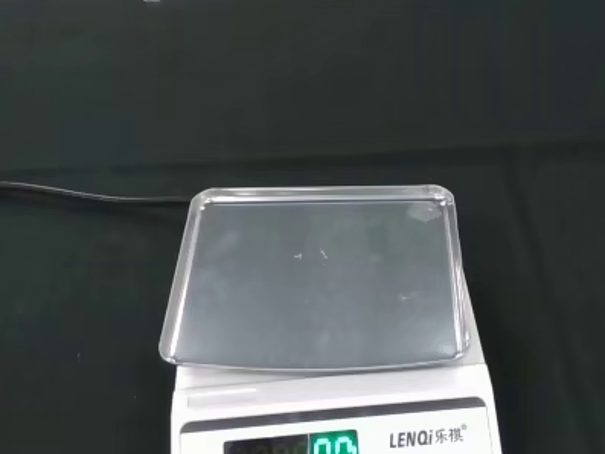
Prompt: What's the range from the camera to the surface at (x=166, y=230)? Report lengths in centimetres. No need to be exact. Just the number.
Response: 74

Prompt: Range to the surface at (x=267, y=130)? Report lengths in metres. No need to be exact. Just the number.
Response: 0.83

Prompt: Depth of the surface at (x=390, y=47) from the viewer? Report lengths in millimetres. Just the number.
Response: 929

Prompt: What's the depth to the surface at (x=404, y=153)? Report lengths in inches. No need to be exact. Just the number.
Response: 32

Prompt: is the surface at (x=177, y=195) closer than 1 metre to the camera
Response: Yep.

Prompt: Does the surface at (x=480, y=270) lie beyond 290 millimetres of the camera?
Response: Yep.

